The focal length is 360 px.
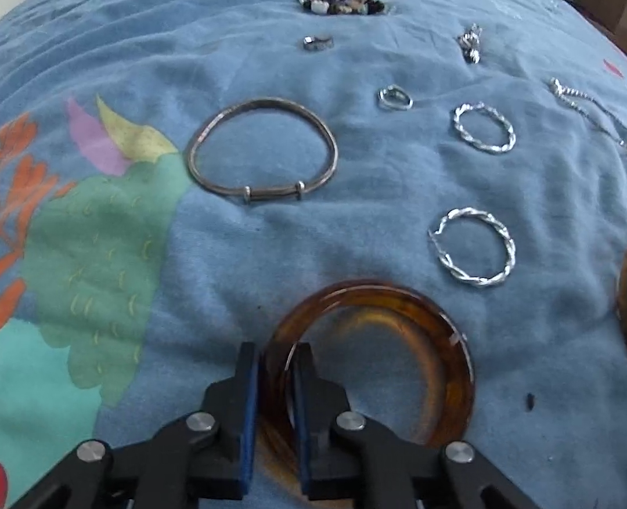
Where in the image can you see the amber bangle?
[426,327]

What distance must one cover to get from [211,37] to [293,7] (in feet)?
0.28

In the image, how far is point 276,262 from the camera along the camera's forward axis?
0.13 m

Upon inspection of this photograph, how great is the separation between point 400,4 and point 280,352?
316mm

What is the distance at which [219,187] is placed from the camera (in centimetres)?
14.8

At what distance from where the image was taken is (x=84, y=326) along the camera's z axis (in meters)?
0.11

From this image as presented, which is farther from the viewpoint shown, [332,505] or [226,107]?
[226,107]

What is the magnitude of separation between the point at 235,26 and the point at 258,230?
0.17 meters

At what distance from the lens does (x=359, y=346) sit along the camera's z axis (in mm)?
122

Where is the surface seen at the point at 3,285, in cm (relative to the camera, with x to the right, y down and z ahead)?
(-14.1, 1.4, 11.7)

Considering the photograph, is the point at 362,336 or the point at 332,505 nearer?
the point at 332,505

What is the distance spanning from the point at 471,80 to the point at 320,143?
0.429ft

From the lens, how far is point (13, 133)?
15.9cm

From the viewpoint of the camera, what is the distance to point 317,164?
160 millimetres

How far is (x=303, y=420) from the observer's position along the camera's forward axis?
81 mm

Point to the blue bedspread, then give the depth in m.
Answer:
(164, 42), 0.199 m

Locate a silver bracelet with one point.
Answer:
[260,151]

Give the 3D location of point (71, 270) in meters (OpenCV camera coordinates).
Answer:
(-0.100, 0.007, 0.123)

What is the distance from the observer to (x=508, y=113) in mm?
192

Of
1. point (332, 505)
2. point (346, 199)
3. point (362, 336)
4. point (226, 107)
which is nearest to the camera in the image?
point (332, 505)
